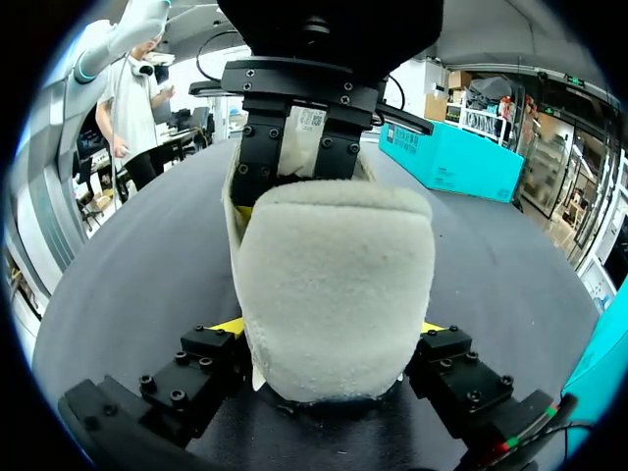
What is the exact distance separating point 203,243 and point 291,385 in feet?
0.634

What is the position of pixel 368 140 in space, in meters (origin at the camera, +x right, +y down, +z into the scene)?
(0.171, -0.422, 0.778)

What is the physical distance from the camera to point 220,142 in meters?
0.719

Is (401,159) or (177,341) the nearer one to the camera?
(177,341)

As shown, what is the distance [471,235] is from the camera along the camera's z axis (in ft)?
0.821

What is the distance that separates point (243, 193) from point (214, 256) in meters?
0.114

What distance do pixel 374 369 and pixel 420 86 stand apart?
16.915 feet

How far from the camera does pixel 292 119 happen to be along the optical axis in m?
0.101

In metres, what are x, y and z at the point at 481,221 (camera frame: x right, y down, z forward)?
(0.271, -0.036, 0.290)

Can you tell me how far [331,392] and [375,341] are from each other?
27mm

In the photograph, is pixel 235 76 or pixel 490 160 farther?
pixel 490 160

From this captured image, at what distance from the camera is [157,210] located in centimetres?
25.9

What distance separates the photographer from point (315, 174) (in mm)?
109

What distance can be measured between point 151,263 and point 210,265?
83 millimetres

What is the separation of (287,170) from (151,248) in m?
0.214

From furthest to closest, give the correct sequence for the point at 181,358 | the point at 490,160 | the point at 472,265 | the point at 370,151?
the point at 370,151 → the point at 490,160 → the point at 472,265 → the point at 181,358

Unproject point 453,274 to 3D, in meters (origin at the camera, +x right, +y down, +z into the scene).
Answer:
(0.132, 0.034, 0.186)

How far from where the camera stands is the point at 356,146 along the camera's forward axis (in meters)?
0.102

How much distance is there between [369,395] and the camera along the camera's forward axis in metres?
0.062

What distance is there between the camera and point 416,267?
0.058m

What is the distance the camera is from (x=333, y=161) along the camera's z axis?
0.105 m

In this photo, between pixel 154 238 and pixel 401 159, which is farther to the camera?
pixel 401 159

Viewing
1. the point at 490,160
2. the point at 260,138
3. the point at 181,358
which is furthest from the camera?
the point at 490,160
